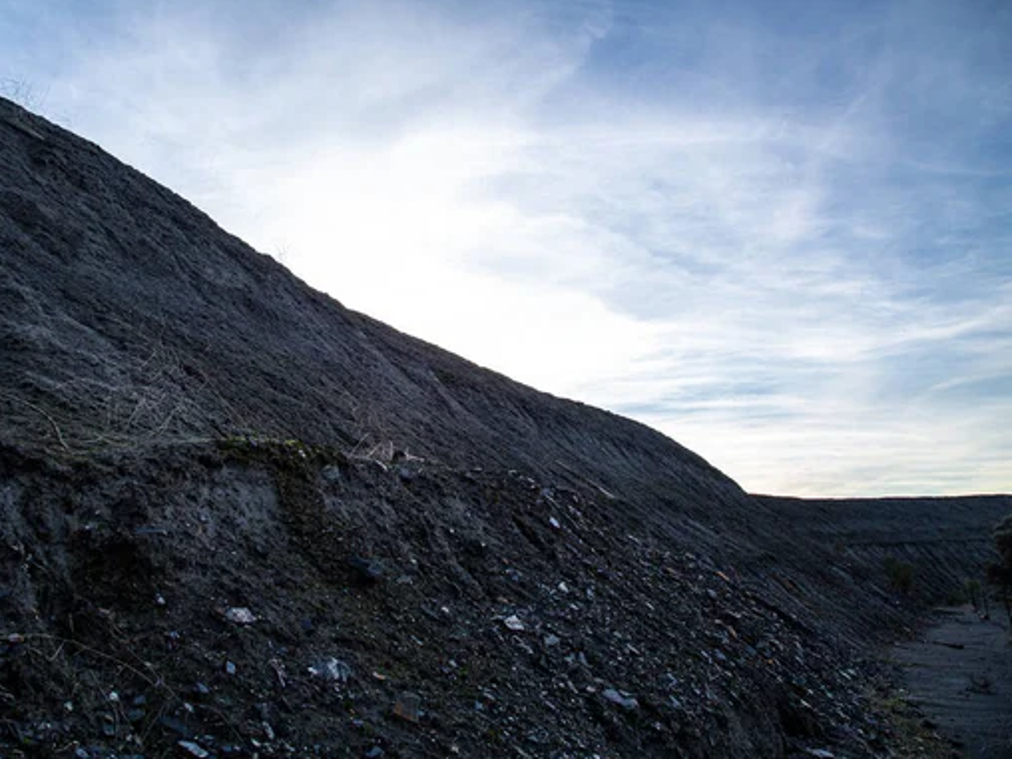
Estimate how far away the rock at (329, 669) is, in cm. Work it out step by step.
Endpoints: (308, 666), (348, 678)
Actual span ≈ 27.9 cm
Apparent span = √((348 − 308)² + (678 − 666)²) = 42 px
Focal length ≈ 660 px
Distance = focal length × actual span ÷ apparent span = 660 × 27.9 ÷ 42 = 438.4 cm
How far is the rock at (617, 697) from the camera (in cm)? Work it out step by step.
Endpoints: (602, 691), (638, 707)
Actual span ≈ 36.2 cm
Apparent span = √((638 − 602)² + (707 − 691)²) = 39 px
Distance = focal length × actual span ÷ apparent span = 660 × 36.2 ÷ 39 = 612.6 cm
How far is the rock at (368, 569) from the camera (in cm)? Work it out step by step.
Endpoints: (350, 569), (383, 569)
Actual span ≈ 28.7 cm
Apparent span = 383 − 350 = 33 px
Distance = focal length × actual span ÷ apparent span = 660 × 28.7 ÷ 33 = 574.0 cm
